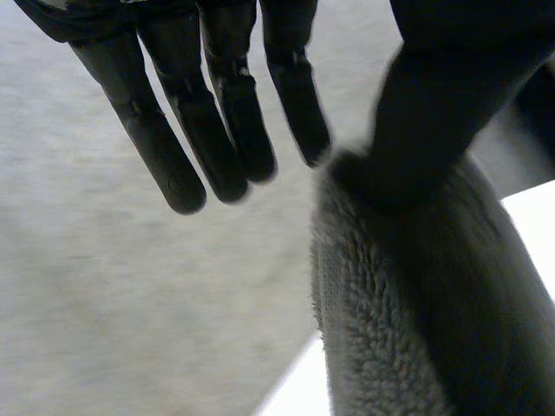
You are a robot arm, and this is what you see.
Depth estimate for the spot at (40, 211), please. Use a full sentence.
Looking through the camera, the spot at (40, 211) is about 58.3 centimetres away.

Depth estimate for the spot at (263, 249), please. Use a full sentence.
Looking through the camera, the spot at (263, 249) is about 74.9 centimetres away.

Depth estimate for the spot at (50, 140), please. Use a full sentence.
Looking through the camera, the spot at (50, 140) is about 62.5 centimetres away.

Depth estimate for the spot at (250, 276), please. Use a full sentence.
Looking through the camera, the spot at (250, 276) is about 71.6 centimetres away.

Depth estimate for the spot at (318, 39), please. Use a full sentence.
Looking through the camera, the spot at (318, 39) is about 107.2 centimetres away.

Depth estimate for the spot at (42, 297), please. Use a full sentence.
Looking through the camera, the spot at (42, 297) is about 54.5 centimetres away.

Camera-to-spot at (71, 120) range? Use a full sentence.
In this image, the depth of the spot at (71, 120) is roughly 65.3 centimetres.

Next, the distance between the spot at (263, 249) and the spot at (250, 276). Use a full sentence.
In the real scene, the spot at (263, 249) and the spot at (250, 276) are separated by 6.9 centimetres, point to point.

